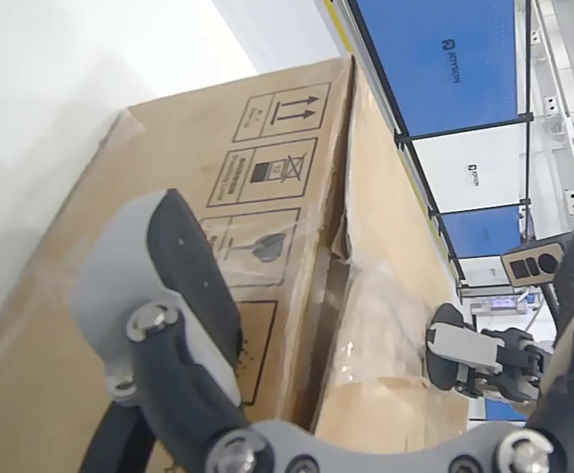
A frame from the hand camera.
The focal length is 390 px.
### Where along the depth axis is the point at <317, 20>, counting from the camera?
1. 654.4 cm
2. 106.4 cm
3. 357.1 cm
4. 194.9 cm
4. 194.9 cm

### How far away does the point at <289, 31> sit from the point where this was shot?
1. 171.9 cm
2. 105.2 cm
1. 171.9 cm

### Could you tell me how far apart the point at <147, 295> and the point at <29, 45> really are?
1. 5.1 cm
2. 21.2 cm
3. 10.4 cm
2. 21.2 cm

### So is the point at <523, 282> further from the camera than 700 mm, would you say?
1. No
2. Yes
1. No

